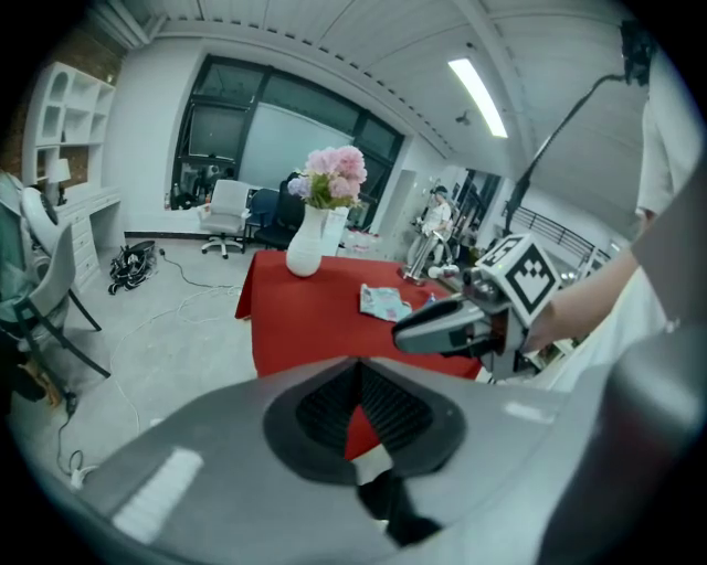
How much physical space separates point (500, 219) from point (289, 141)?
25.296 feet

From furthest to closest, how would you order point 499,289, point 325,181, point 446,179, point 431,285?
point 446,179 > point 431,285 > point 325,181 > point 499,289

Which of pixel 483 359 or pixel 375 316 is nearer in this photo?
pixel 483 359

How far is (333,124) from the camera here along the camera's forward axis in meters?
2.173

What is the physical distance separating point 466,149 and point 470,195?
8.491 feet

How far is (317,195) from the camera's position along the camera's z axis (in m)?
0.349

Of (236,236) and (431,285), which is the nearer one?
(431,285)

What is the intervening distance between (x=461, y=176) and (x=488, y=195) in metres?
2.698

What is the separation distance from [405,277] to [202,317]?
1.422 metres

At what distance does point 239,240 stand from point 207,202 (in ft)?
2.246

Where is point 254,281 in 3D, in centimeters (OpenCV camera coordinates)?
(-26.4, 1.6, 40.0)

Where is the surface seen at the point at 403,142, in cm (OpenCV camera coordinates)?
(99.8, -274.3, 283.0)

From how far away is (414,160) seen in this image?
2.923 m

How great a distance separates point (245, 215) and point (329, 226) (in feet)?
3.776

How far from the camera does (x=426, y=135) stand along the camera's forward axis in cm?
258.6

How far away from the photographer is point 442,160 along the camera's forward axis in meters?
3.222

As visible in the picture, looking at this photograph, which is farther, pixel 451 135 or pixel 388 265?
pixel 451 135

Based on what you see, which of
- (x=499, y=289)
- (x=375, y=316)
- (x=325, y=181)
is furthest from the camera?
(x=375, y=316)

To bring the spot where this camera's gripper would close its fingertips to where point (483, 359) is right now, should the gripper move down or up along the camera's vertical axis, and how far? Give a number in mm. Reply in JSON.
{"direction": "down", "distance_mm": 48}

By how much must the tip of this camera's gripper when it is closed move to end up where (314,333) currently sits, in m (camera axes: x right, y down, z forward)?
(-0.090, 0.063, 0.209)

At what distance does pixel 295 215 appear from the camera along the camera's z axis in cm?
188.7

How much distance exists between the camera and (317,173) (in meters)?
0.305

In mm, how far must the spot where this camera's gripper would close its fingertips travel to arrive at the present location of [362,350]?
235

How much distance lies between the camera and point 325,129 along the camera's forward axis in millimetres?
2153

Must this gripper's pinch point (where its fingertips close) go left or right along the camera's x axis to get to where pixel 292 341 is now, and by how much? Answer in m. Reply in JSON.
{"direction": "left", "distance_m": 0.123}

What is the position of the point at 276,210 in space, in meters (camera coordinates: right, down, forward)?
(-0.960, -0.805, 1.859)

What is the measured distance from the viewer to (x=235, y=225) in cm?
164.1
